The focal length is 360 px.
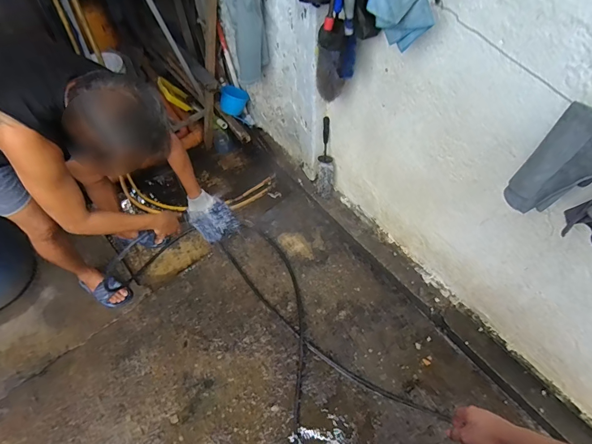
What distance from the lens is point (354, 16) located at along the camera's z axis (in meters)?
0.934

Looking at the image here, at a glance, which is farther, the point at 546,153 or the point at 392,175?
the point at 392,175

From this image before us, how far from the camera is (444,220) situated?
1217mm

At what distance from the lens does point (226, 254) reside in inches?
62.24

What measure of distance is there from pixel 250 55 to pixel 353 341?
119.1 cm

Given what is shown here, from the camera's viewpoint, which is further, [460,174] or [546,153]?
[460,174]

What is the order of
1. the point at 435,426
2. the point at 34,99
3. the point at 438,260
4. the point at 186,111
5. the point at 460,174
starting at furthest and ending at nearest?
the point at 186,111
the point at 438,260
the point at 435,426
the point at 460,174
the point at 34,99

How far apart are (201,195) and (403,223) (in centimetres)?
79.7

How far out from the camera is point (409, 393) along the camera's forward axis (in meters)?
1.271

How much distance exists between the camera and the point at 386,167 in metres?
1.304

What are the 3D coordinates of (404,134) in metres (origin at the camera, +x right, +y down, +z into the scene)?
(0.345, -0.279, 1.141)

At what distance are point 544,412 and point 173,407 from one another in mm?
1248

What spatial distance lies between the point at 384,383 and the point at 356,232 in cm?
60.6

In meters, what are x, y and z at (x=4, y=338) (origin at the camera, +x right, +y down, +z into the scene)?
(-1.145, 0.457, 1.407)

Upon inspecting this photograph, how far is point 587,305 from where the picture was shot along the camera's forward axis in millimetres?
968

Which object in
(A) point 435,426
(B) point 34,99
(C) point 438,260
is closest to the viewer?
(B) point 34,99

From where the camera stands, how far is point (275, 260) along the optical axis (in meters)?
1.560

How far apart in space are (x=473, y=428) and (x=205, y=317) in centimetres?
107.1

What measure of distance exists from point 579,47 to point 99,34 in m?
2.413

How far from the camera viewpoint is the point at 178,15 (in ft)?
6.009

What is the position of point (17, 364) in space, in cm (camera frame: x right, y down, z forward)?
(-105.1, 53.7, 135.2)

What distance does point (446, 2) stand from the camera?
31.28 inches

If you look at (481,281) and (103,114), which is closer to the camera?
(103,114)
